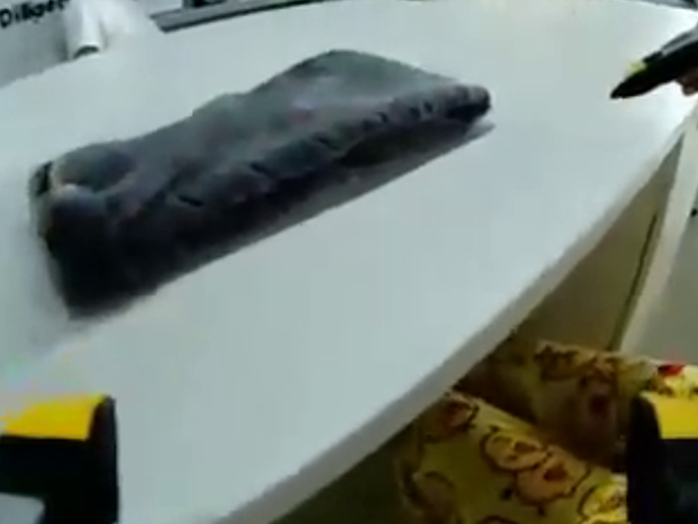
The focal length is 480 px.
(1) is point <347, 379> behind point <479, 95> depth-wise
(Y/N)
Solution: N.
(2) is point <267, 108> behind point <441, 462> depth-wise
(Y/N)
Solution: N.
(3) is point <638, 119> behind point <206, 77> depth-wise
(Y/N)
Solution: N.
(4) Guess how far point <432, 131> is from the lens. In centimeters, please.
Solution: 38.8 cm.
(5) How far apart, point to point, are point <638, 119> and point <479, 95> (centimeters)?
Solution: 18.1 cm.
